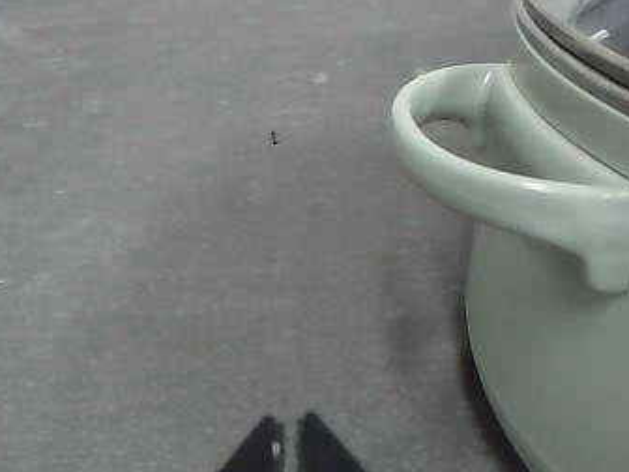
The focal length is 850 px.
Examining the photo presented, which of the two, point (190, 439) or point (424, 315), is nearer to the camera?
point (190, 439)

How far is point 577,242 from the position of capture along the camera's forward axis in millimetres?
177

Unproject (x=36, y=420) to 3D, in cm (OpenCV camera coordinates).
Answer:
(-9.8, 6.5, 29.8)

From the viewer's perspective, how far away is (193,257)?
0.380 meters

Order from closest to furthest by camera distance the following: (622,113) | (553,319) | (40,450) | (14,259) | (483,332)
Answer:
(622,113) → (553,319) → (483,332) → (40,450) → (14,259)

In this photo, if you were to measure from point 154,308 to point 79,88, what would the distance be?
0.816 feet

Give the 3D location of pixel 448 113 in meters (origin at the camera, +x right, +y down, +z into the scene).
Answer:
(0.036, -0.033, 0.231)

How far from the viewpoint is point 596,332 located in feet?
0.648

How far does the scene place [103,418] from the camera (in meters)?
0.298

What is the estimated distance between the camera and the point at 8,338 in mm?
336

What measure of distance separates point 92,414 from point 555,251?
17.7 cm

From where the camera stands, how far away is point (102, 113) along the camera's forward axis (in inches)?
20.20

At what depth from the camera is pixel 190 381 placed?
1.023 feet

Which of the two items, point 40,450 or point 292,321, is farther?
point 292,321

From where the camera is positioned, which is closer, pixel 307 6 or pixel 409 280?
pixel 409 280

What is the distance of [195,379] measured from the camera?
12.31 inches

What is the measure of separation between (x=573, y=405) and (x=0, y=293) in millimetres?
248

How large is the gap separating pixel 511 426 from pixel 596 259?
8.9 centimetres

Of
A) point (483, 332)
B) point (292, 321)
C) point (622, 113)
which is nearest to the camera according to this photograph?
point (622, 113)

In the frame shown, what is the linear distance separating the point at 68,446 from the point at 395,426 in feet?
0.365

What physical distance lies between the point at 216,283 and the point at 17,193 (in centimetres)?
13.7

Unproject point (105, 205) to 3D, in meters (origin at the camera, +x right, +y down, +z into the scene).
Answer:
(-0.104, -0.015, 0.421)

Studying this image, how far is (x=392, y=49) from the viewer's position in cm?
59.0
